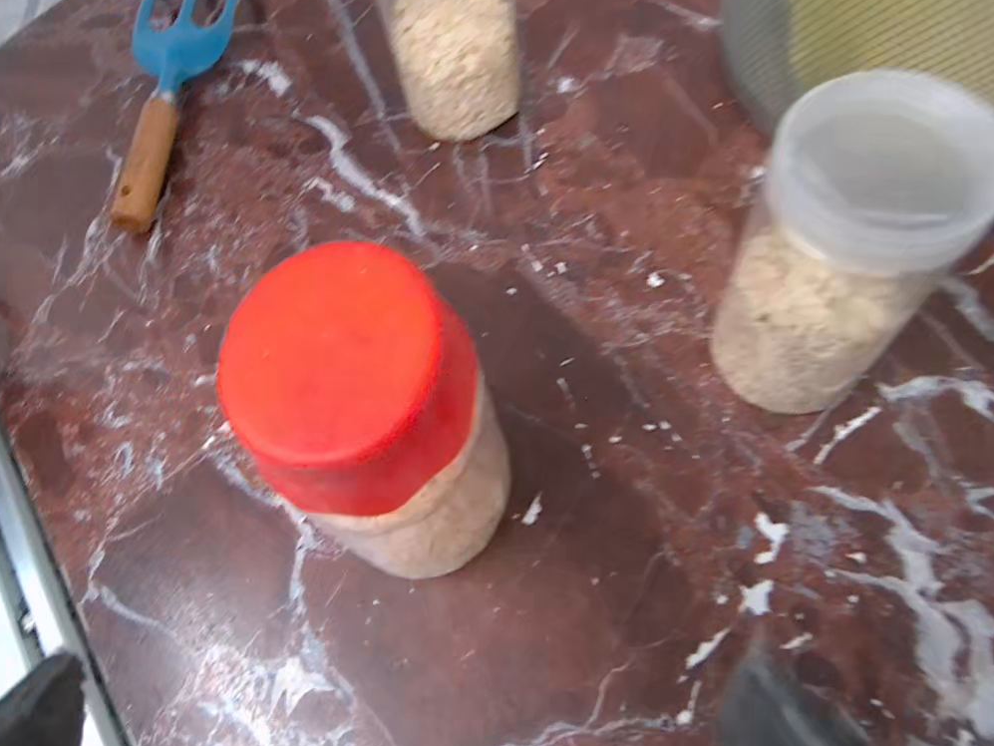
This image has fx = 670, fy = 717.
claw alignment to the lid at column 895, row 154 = right 5.2 inches and up 1.6 inches
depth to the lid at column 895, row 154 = 7.1 inches
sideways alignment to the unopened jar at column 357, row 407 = left 0.5 inches
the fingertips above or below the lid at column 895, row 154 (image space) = below
